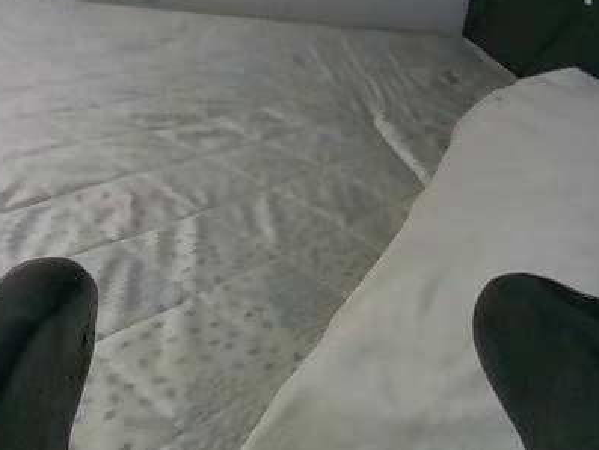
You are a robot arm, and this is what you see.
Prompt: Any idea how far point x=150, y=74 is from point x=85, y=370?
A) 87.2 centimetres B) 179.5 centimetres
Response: A) 87.2 centimetres

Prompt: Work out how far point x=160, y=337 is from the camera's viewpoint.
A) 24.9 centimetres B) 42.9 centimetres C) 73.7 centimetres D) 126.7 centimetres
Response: B) 42.9 centimetres

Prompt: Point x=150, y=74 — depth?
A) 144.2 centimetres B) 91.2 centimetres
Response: B) 91.2 centimetres

